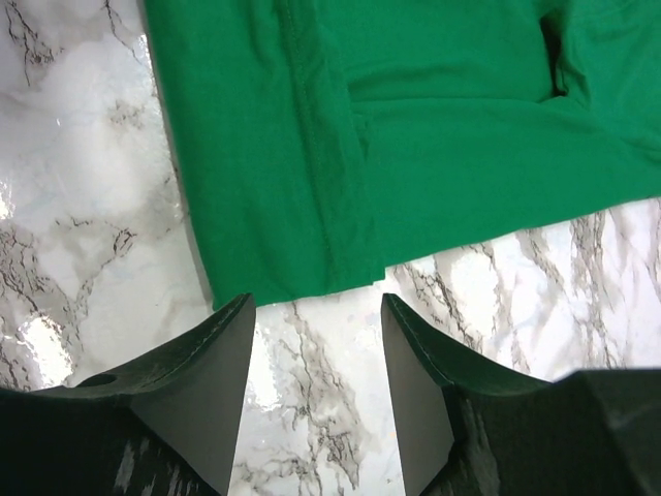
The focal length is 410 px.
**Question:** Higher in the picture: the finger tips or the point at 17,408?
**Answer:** The finger tips.

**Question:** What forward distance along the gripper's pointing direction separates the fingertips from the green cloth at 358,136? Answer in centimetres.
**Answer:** 12.3

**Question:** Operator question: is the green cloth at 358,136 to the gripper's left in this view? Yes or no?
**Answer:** No.

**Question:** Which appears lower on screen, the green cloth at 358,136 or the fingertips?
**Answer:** The fingertips.

